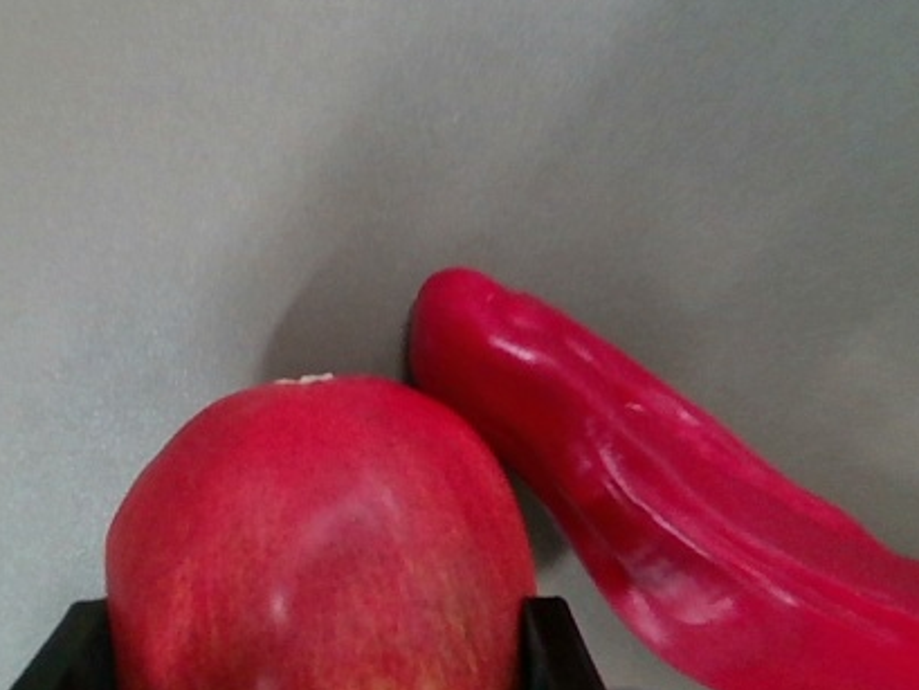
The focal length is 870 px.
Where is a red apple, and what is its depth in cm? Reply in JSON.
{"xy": [320, 605], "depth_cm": 11.7}
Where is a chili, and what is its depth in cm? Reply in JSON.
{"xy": [704, 524], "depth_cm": 13.3}
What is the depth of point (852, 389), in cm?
17.1
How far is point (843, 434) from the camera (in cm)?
17.3
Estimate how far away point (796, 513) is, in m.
0.142
